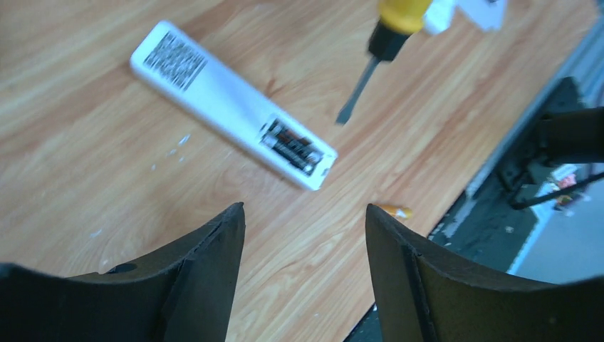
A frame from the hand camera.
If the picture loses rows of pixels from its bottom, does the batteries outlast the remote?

no

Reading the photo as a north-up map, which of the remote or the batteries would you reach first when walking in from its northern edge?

the remote

